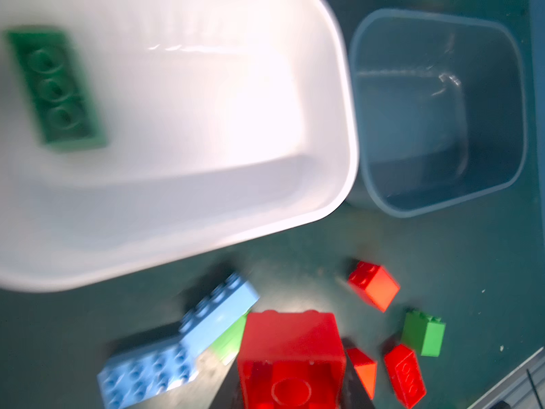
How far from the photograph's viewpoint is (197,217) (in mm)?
205

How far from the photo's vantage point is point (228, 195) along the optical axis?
8.47 inches

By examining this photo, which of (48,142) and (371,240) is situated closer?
(48,142)

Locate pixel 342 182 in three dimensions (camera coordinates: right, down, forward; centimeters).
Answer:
(5.7, -1.5, 18.5)

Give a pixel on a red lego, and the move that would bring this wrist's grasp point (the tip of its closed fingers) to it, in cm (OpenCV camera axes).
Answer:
(290, 340), offset (0.1, -1.7, -1.9)

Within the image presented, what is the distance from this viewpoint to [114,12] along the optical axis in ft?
0.525

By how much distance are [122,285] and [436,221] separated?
0.370m

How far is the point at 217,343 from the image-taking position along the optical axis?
0.200 m

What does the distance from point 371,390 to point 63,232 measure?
31.6cm

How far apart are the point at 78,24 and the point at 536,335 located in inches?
29.09

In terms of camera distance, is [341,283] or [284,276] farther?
[341,283]

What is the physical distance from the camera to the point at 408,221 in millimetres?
286

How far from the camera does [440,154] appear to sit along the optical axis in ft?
0.979

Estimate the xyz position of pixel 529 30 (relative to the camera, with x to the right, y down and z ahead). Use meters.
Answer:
(0.411, -0.260, 0.365)

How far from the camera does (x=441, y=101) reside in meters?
0.297

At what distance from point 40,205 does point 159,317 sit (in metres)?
0.115

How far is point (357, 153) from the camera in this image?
0.182 m

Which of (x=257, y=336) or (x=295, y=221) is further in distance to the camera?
(x=295, y=221)
